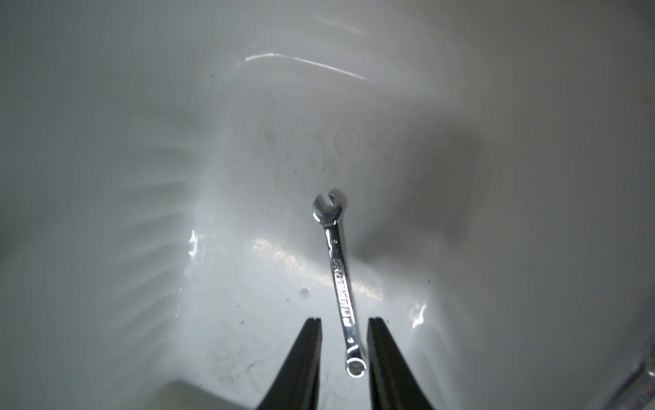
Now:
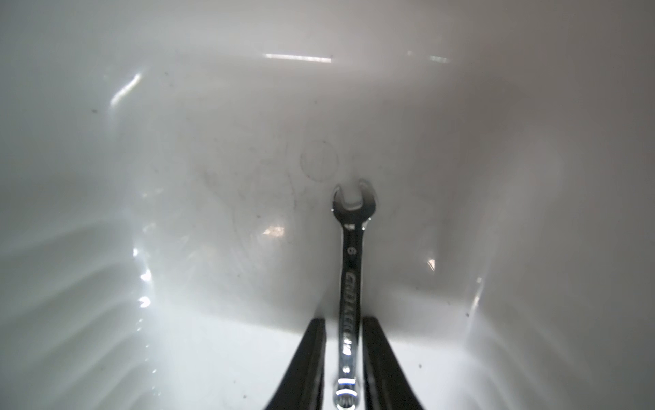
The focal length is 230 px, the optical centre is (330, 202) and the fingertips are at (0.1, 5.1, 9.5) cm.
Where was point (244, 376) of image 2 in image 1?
[248, 302]
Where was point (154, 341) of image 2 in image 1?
[193, 252]
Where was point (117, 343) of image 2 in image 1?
[174, 240]
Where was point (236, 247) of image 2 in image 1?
[273, 190]
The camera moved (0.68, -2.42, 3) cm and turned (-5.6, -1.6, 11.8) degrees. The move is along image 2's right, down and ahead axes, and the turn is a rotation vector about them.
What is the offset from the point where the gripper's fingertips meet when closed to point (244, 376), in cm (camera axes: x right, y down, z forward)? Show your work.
In image 1: (248, 302)
Lens distortion: small
Without the rotation = (248, 302) rotated by (5.6, 1.6, -11.8) degrees = (277, 289)
Disparity in y = 289 − 376 = -87 px
Pixels from centre = 289 − 202 = 87 px
Depth = (focal length × move down − pixels from centre × move ahead) ÷ disparity = (230 × (-2.42) − 87 × 3) ÷ (-87) = (-556.6 − 261) ÷ (-87) = -817.6 ÷ (-87) = 9.4 cm
Right of the camera ≈ -3.5 cm
Down from the camera ≈ 6.6 cm
From the fingertips = (right, down, depth) − fingertips = (-3.5, 6.6, 9.4) − (0.1, 5.1, 9.5) = (-3.6, 1.5, -0.1) cm
Would closing now pinch that exact spot? maybe
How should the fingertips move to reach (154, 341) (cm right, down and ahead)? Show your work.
In image 1: (193, 252)
Lens distortion: small
Without the rotation = (193, 252) rotated by (5.6, 1.6, -11.8) degrees = (215, 254)
Disparity in y = 254 − 341 = -87 px
Pixels from centre = 254 − 202 = 52 px
Depth = (focal length × move down − pixels from centre × move ahead) ÷ disparity = (230 × (-2.42) − 52 × 3) ÷ (-87) = (-556.6 − 156) ÷ (-87) = -712.6 ÷ (-87) = 8.2 cm
Right of the camera ≈ -6.3 cm
Down from the camera ≈ 4.6 cm
From the fingertips = (right, down, depth) − fingertips = (-6.3, 4.6, 8.2) − (0.1, 5.1, 9.5) = (-6.4, -0.5, -1.3) cm
Would closing now pinch that exact spot? no
